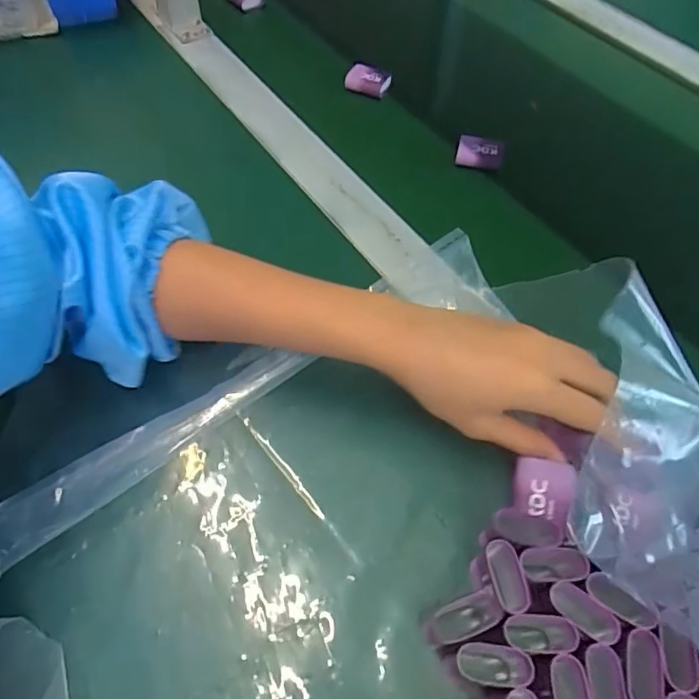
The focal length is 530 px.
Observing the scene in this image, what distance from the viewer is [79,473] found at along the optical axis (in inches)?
12.54

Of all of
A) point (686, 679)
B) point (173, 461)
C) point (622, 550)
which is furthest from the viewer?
point (173, 461)

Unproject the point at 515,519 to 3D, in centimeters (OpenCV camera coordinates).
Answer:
(8.9, 9.1, 28.7)

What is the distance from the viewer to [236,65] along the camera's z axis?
58.5 cm

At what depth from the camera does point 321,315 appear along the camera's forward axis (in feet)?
0.996

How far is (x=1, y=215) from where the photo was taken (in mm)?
253

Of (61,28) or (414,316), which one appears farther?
(61,28)

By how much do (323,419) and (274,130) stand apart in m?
0.314

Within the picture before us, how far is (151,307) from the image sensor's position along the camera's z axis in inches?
12.58

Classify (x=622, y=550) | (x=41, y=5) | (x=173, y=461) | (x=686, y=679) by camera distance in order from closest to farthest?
(x=686, y=679) < (x=622, y=550) < (x=173, y=461) < (x=41, y=5)

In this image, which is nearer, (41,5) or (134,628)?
(134,628)

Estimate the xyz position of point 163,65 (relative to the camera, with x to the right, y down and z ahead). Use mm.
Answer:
(-202, -309, 580)

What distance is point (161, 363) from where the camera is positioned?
36.7 centimetres

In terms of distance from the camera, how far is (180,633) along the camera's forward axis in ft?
0.938

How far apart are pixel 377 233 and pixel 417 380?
0.629 feet

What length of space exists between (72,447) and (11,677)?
0.122 meters

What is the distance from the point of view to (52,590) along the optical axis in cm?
29.4

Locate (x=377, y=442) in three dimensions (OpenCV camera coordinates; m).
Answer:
(0.018, 0.061, 0.352)

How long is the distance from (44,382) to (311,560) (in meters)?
0.208

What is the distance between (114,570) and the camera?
302 mm

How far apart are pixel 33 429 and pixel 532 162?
53.6cm

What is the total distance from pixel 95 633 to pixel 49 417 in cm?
13.3

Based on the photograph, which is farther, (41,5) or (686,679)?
(41,5)
